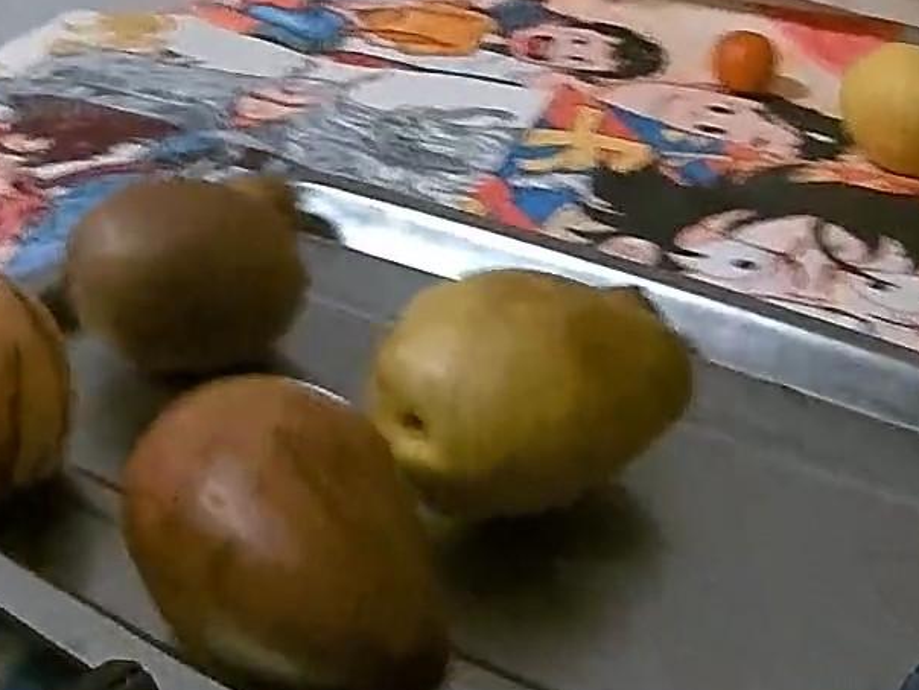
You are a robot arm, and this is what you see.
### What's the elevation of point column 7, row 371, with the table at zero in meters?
Relative to the table, the height of point column 7, row 371 is 0.036 m.

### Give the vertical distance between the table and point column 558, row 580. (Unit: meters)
Point column 558, row 580 is 0.000 m above the table.

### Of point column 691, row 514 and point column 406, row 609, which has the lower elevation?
The one that's lower is point column 691, row 514.

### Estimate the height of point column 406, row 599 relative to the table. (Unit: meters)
Point column 406, row 599 is 0.032 m above the table.

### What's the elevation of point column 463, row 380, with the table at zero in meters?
Point column 463, row 380 is 0.040 m above the table.

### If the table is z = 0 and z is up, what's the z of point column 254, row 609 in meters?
Relative to the table, the height of point column 254, row 609 is 0.031 m.

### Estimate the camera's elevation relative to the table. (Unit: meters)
The camera is 0.167 m above the table.

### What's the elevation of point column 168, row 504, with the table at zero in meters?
Point column 168, row 504 is 0.038 m above the table.

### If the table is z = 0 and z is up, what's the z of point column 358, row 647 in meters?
Measured up from the table, point column 358, row 647 is at 0.028 m.

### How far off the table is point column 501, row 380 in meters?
Measured up from the table, point column 501, row 380 is at 0.041 m.

